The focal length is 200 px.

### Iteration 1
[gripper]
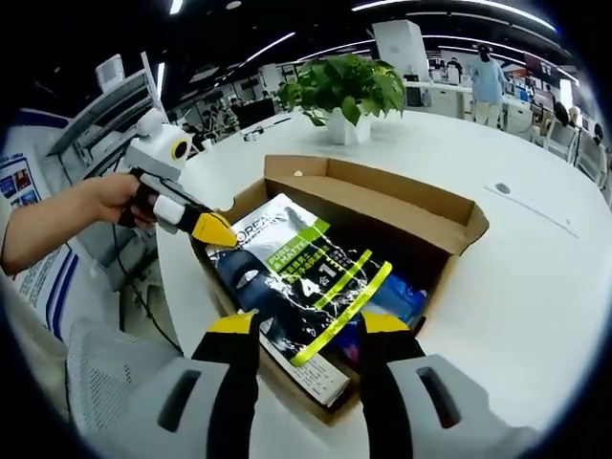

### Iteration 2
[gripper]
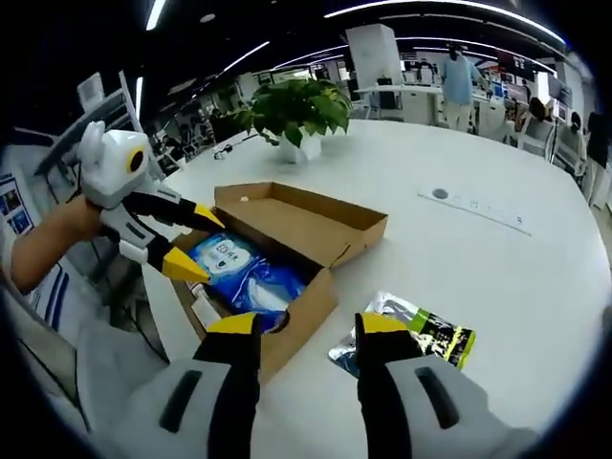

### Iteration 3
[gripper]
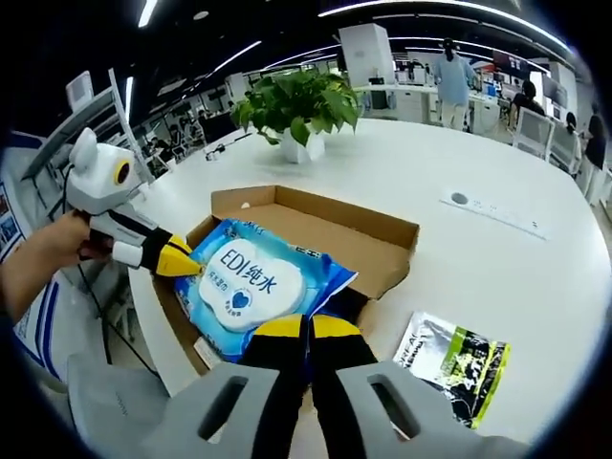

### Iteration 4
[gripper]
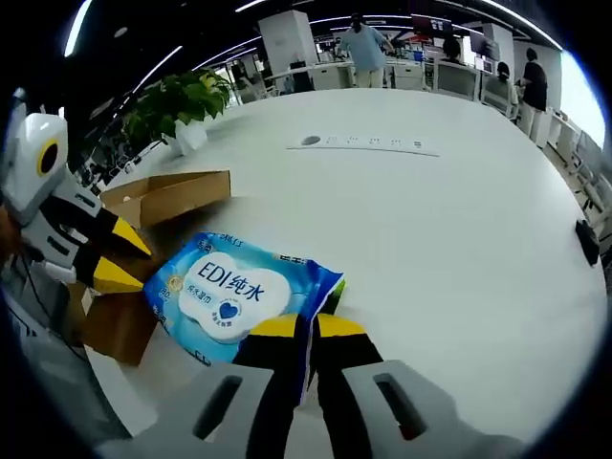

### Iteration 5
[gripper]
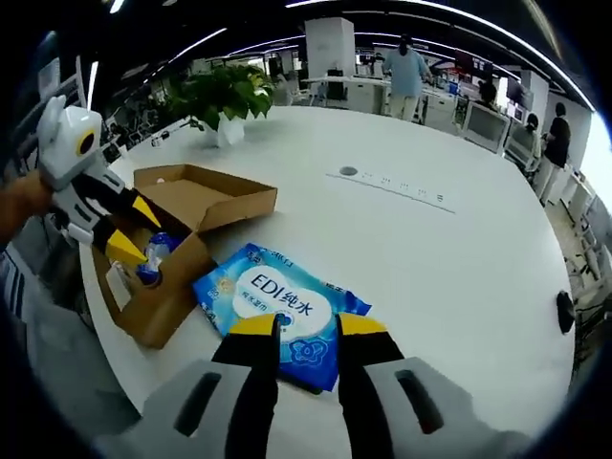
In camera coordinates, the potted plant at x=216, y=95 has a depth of 0.459 meters.
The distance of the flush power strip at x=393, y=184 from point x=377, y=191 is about 0.052 meters.
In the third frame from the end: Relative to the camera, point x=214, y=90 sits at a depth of 4.859 meters.
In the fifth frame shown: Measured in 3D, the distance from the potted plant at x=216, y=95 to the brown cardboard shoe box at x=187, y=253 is 0.504 meters.
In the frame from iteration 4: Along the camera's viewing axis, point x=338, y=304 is 0.164 meters out.
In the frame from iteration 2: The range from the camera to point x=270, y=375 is 0.196 meters.
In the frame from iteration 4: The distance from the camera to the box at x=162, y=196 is 0.175 meters.
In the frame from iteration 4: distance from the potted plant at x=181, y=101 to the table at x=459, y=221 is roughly 0.691 meters
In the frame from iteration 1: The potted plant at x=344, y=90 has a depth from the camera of 0.432 meters.
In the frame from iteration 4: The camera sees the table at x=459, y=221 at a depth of 0.189 meters.
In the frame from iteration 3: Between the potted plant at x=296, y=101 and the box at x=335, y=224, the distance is 0.344 meters.
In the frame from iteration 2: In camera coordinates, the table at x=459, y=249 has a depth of 0.267 meters.
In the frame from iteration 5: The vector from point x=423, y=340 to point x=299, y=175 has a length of 0.386 meters.
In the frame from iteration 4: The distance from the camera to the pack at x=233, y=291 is 0.144 meters.
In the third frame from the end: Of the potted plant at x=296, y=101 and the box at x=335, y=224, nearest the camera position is the box.
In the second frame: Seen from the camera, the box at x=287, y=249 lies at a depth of 0.255 meters.
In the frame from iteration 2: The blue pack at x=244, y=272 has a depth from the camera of 0.291 meters.
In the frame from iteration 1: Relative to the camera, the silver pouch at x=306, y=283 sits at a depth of 0.164 meters.
